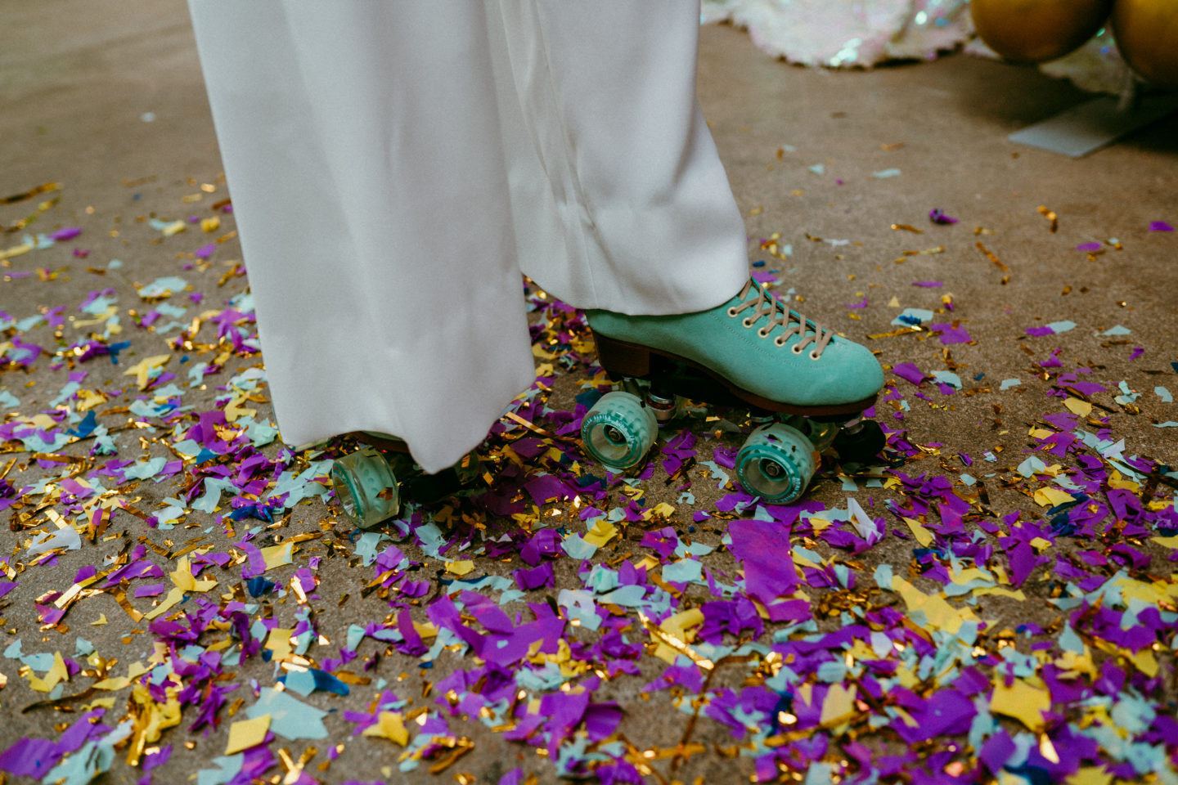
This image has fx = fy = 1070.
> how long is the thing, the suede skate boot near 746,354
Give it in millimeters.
It comes to about 246 mm.
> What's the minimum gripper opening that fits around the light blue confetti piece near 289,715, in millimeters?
Best guess: 28 mm.
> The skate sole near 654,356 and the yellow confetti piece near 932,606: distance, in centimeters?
Approximately 31 cm.
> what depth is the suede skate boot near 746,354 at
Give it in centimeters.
89 cm or so.
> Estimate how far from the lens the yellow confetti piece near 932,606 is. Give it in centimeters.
Roughly 80 cm from the viewpoint.
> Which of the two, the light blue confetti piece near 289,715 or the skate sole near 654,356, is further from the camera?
It would be the skate sole.
